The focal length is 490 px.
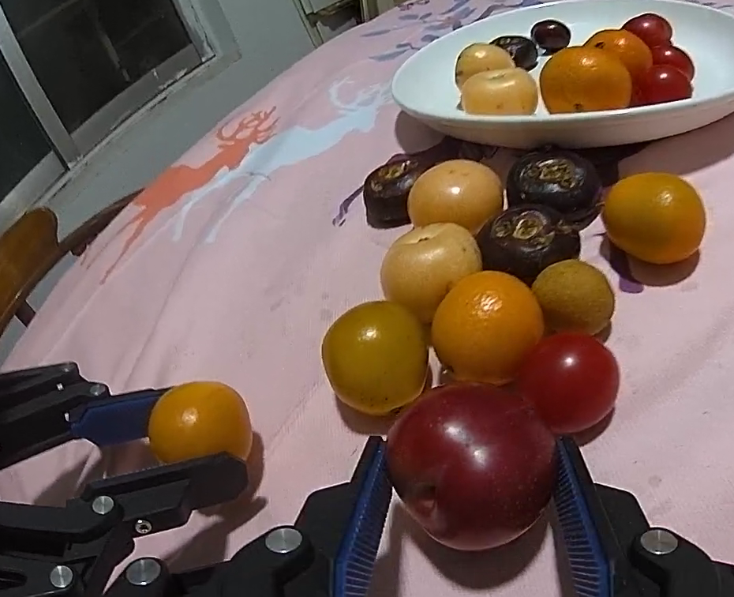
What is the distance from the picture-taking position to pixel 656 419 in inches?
4.84

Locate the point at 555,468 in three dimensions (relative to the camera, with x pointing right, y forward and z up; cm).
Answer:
(4.3, 10.2, -4.0)

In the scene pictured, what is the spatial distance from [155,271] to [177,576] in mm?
289

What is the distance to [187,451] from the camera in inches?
5.86

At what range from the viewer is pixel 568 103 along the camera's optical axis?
0.214 m

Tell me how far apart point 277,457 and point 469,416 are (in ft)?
0.315

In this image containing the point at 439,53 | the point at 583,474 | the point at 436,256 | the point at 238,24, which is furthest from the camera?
the point at 238,24

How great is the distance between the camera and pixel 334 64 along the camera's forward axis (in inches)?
20.51

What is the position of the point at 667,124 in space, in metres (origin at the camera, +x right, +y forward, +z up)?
(0.134, 0.184, 0.085)

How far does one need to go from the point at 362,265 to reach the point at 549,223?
95mm

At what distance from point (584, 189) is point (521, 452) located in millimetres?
136

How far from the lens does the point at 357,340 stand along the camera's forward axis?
0.156m

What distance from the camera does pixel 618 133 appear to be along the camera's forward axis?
0.193 meters

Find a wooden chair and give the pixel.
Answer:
(0, 279)

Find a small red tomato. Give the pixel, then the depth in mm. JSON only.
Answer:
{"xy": [568, 381], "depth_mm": 123}

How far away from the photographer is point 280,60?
4.819 ft

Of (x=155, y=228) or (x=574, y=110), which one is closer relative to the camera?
(x=574, y=110)

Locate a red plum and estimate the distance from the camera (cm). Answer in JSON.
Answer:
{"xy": [470, 463], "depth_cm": 9.6}

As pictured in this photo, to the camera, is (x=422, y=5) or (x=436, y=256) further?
(x=422, y=5)

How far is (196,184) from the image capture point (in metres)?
0.407
